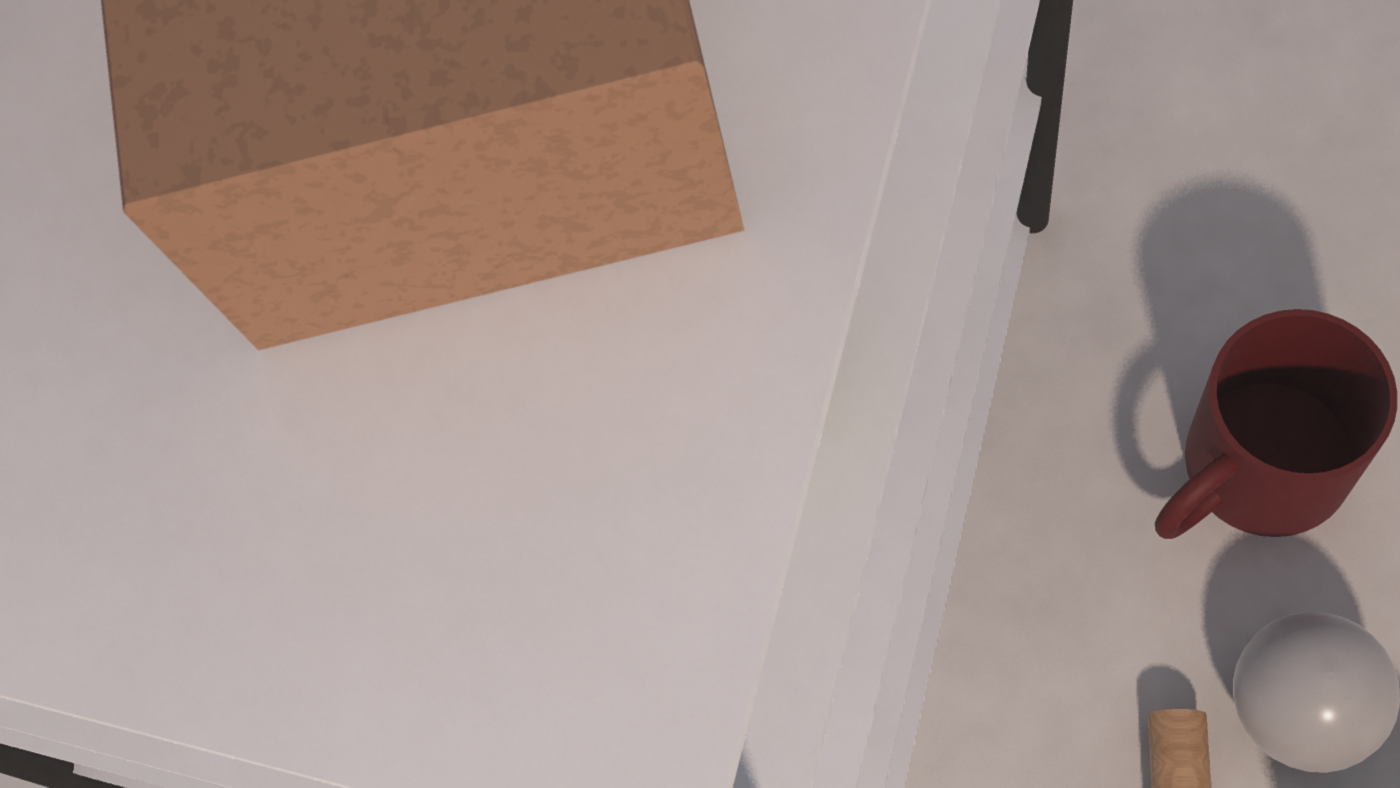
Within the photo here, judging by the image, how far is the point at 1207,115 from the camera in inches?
35.94

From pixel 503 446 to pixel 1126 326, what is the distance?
0.598m

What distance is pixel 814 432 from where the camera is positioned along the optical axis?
32.8 cm

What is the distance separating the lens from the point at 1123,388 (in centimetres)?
87.1

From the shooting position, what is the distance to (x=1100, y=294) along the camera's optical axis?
2.916ft

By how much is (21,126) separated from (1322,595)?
0.632 m

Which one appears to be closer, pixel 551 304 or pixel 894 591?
pixel 551 304

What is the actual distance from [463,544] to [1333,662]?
1.721 feet

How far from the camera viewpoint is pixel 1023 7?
2.115 ft

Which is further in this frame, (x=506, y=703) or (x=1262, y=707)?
(x=1262, y=707)

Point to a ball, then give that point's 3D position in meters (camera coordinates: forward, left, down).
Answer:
(1316, 692), at (0.750, -0.249, 0.120)

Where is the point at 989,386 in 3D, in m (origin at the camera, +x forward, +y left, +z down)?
(0.873, -0.136, -0.004)

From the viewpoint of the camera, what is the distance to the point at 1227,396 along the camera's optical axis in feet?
2.820

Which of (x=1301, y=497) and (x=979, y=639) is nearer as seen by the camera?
(x=1301, y=497)

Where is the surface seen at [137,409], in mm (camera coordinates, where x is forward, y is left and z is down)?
(346, 105, 3)

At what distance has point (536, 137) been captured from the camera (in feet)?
0.967

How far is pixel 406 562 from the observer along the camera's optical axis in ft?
1.080

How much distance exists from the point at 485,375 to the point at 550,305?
1.8cm
